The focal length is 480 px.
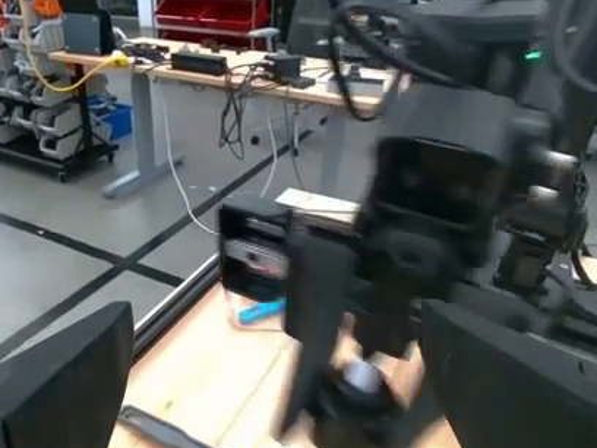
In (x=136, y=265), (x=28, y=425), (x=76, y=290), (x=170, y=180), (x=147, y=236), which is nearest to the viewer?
(x=28, y=425)

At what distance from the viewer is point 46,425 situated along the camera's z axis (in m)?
0.062

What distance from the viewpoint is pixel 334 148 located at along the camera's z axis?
7.707 feet

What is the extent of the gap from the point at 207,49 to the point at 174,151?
1.099 metres

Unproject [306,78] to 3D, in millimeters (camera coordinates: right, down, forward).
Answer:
(25, -603, 2012)

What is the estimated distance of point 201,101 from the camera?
4.464 m

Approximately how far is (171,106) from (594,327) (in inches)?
174.67

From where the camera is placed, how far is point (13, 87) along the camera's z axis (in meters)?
2.603

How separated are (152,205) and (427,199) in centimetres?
259.2

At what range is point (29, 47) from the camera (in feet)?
7.735

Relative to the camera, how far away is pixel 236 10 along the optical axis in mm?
4661

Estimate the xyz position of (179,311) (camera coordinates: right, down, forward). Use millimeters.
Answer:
(-147, 107, 564)

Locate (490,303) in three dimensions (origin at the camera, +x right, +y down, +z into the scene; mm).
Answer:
(69, 29, 180)

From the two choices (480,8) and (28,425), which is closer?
(28,425)

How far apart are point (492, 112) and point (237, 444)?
35.9 cm

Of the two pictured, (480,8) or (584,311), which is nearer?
(584,311)

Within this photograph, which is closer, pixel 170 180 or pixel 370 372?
pixel 370 372

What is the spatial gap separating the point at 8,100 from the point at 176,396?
297.8 centimetres

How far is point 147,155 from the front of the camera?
112.51 inches

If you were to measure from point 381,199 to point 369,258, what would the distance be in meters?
0.026

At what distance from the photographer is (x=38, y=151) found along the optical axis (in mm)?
2812

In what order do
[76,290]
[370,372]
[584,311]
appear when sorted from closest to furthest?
[370,372] < [584,311] < [76,290]

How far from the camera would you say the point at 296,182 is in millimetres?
3073
